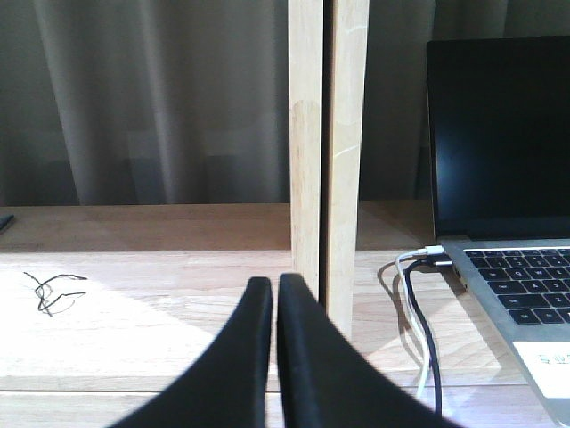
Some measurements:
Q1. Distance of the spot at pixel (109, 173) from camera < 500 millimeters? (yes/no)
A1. No.

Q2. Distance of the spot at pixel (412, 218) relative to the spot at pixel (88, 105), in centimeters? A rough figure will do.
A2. Approximately 47 centimeters.

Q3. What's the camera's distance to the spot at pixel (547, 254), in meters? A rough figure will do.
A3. Approximately 0.44 meters.

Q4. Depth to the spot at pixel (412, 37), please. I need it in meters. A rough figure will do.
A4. Approximately 0.58 meters.

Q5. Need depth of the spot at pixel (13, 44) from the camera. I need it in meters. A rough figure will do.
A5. Approximately 0.60 meters.

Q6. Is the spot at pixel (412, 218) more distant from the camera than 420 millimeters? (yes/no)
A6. Yes.

